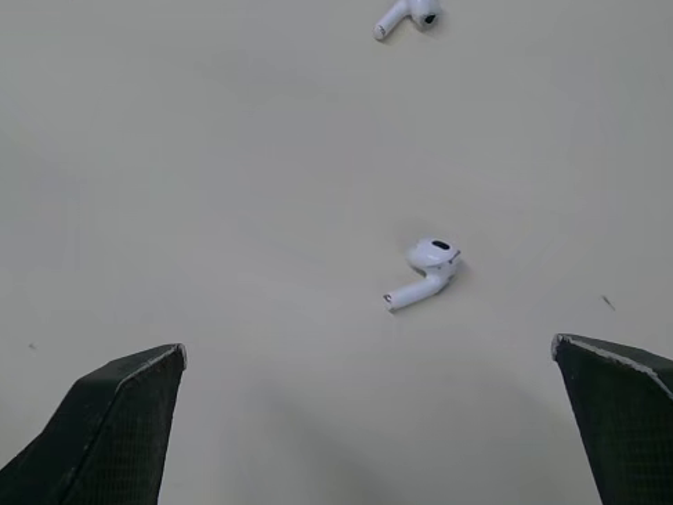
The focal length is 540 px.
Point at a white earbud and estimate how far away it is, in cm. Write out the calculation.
Location: (434, 259)
Edges: (409, 305), (443, 241)
Span in the image = √((443 - 409)² + (305 - 241)²) = 72 px
Actual span ≈ 2.5 cm
Distance from the camera = focal length · actual span / span in the image = 540 · 2.5 / 72 = 18.8 cm
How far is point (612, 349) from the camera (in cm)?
9.0
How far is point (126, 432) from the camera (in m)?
0.07
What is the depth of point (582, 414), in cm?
9.4
